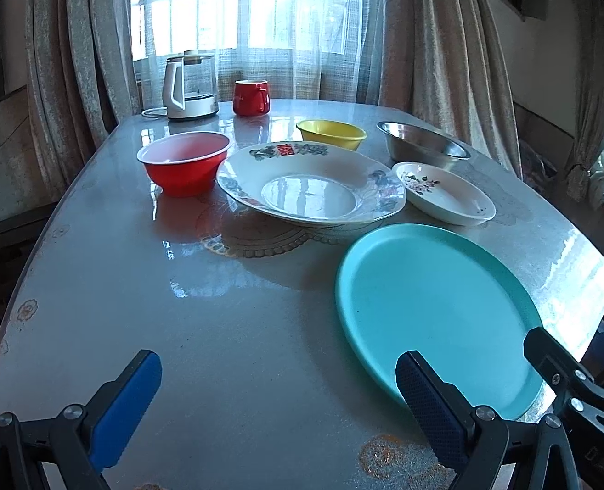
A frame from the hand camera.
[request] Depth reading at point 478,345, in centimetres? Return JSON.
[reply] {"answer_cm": 16.5}
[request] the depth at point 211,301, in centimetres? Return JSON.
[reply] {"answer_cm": 18.7}
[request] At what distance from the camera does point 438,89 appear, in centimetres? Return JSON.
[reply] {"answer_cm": 92.9}
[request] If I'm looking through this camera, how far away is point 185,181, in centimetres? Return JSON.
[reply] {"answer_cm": 27.1}
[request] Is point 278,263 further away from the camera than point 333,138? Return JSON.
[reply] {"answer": false}
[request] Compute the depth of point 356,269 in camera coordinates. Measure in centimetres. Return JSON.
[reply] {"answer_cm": 21.1}
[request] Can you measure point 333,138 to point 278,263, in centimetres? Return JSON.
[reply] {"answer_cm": 23.7}
